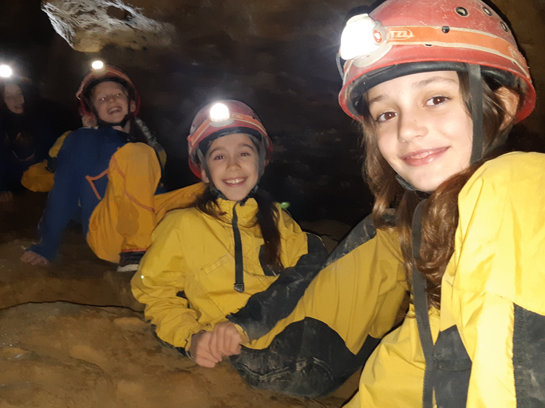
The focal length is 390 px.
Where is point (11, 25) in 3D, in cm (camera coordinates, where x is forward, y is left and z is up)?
(657, 451, 309)

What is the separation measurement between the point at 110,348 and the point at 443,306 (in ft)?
6.08

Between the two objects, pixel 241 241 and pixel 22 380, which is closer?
pixel 22 380

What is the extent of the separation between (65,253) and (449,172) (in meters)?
3.45

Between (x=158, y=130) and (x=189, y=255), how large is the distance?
3900mm

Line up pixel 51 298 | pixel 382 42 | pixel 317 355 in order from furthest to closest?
pixel 51 298 → pixel 317 355 → pixel 382 42

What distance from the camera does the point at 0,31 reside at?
6.60 m

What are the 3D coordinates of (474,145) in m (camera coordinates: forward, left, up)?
(1.28, -0.65, 0.19)

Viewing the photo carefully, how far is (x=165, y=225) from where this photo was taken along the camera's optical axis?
7.59ft

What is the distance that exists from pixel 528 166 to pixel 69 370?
2089 millimetres

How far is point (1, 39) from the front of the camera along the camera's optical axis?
6.61m

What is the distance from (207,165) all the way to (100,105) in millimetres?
1651

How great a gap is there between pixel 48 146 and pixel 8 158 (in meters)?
0.50

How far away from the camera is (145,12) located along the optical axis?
12.3ft

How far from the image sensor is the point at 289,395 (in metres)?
2.14

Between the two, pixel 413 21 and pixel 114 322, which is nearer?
pixel 413 21

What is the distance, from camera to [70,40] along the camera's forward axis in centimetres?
410

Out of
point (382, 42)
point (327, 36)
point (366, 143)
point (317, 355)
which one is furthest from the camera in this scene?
point (327, 36)

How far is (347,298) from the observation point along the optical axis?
209 cm

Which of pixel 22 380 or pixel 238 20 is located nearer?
pixel 22 380

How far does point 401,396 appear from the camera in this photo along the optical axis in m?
1.56

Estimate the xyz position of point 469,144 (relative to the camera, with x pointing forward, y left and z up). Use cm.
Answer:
(133, -66, 20)

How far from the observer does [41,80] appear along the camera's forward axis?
618 centimetres
